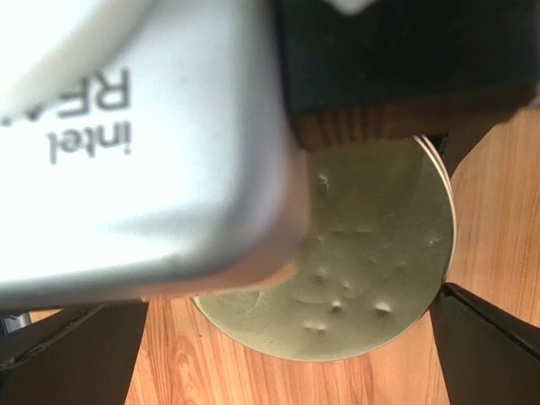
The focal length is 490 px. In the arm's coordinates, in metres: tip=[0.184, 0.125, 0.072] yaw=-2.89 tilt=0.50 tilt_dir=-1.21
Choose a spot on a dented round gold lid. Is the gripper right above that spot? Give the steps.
Dented round gold lid: pixel (358, 292)
Going straight down, the gripper lands at: (295, 212)
Gap right in the picture ≈ 0.022 m
Gap up in the picture ≈ 0.002 m
Picture right, in the arm's axes = (cos(yaw), sin(yaw)) = (cos(-2.89), sin(-2.89)) = (-0.969, -0.249)
Picture up, in the arm's axes = (-sin(yaw), cos(yaw)) = (0.249, -0.969)
Move = gap right × picture right + gap up × picture up = 0.022 × (-0.969, -0.249) + 0.002 × (0.249, -0.969) = (-0.021, -0.007) m
Goal = tip + move = (0.184, 0.125) + (-0.021, -0.007) = (0.163, 0.118) m
Length of the move = √((-0.021)² + (-0.007)²) = 0.022 m
Lined up (within 0.02 m)? 0.022 ≥ 0.02, so no
